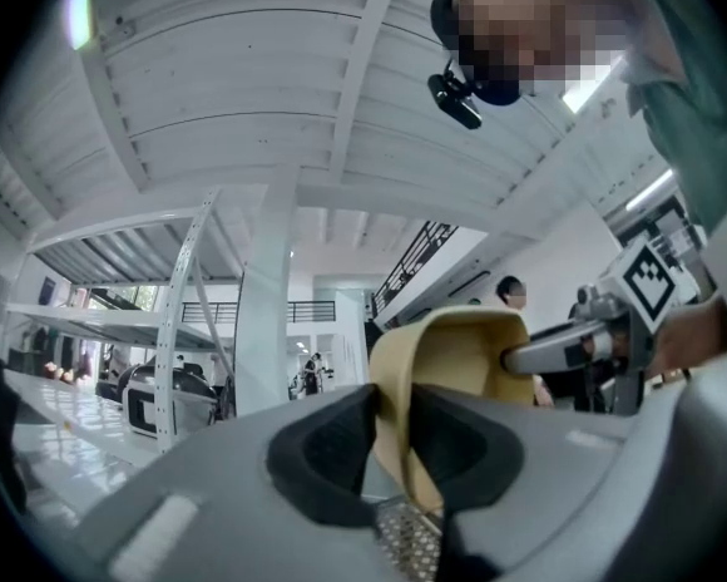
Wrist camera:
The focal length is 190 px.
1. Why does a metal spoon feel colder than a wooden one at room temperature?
Metal conducts heat away from your hand faster than wood does.
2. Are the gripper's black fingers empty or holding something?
They are holding the edge of a yellow container.
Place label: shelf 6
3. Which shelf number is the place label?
The place label is shelf 6.
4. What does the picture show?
A gripper with black fingers holds the edge of a pale yellow container in a large white room.
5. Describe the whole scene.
Black gripper fingers pinch a pale yellow container in the foreground, while another gripper-like device touches it from the right. A person wearing headgear leans in at the top right, with their face blurred out. Behind them is a bright white room with metal shelving, a railed upper level and a few people in the distance.
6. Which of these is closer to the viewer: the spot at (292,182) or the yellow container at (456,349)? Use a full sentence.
Between the spot at (292,182) and the yellow container at (456,349), the lens is nearest to the yellow container at (456,349).
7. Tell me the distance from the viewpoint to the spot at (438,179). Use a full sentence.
The camera is separated from the spot at (438,179) by 1.66 metres.
